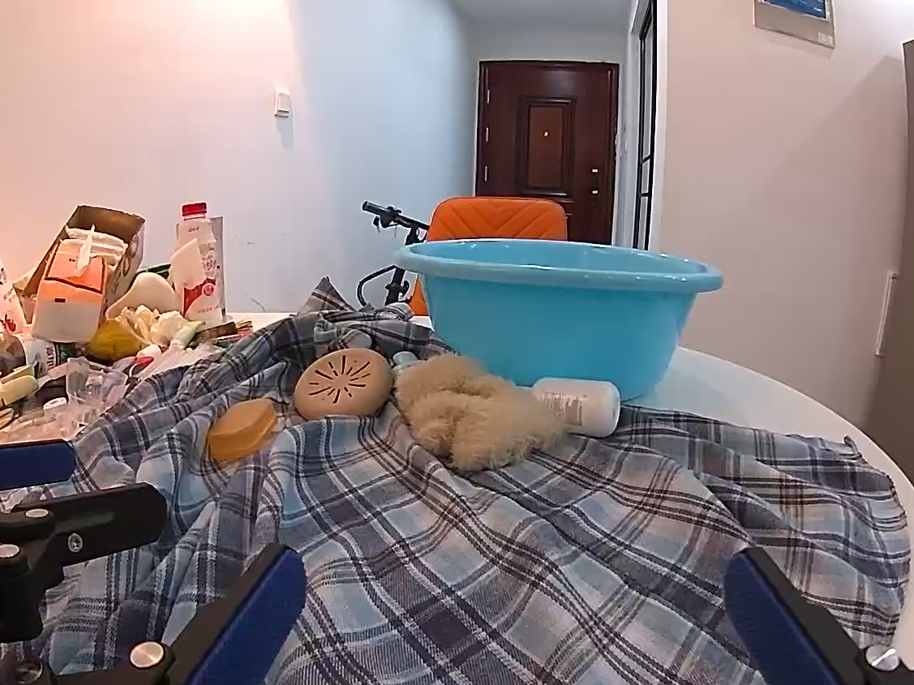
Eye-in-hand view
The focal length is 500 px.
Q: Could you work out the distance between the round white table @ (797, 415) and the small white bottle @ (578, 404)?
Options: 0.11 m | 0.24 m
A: 0.24 m
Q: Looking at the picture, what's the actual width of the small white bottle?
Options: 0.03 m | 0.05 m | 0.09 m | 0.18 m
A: 0.05 m
